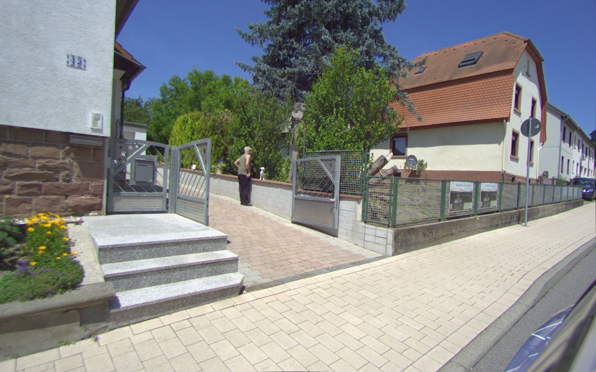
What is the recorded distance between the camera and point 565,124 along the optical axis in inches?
1137

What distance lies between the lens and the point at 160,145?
5257 millimetres

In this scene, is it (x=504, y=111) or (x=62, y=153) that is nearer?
(x=62, y=153)

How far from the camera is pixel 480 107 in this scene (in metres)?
18.3

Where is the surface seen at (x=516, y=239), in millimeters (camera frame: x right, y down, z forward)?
(5329, 1320, 7394)

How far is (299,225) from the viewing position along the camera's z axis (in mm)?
6859

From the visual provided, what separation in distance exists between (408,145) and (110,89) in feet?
66.8

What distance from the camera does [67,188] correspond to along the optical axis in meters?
4.36

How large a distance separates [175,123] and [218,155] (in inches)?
157

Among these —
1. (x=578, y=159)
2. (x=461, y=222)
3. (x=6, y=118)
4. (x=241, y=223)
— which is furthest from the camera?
(x=578, y=159)

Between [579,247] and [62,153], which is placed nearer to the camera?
[62,153]

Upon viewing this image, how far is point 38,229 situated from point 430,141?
2140 centimetres

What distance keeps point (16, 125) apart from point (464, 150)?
20.7 m

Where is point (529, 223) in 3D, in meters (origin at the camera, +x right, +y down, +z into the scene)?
(7.67, 1.27, 10.05)

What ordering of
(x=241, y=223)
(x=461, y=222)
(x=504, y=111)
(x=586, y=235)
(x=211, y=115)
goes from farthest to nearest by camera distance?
(x=504, y=111)
(x=211, y=115)
(x=586, y=235)
(x=461, y=222)
(x=241, y=223)

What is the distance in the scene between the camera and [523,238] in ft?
24.8

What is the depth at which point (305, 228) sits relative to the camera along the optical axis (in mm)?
6672

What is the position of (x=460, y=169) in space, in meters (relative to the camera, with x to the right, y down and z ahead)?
(10.36, -0.80, 19.13)

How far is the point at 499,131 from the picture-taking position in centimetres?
1762

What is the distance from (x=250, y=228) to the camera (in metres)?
6.19

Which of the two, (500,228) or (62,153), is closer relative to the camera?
(62,153)

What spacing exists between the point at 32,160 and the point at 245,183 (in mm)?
5014

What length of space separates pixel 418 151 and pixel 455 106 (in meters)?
3.82
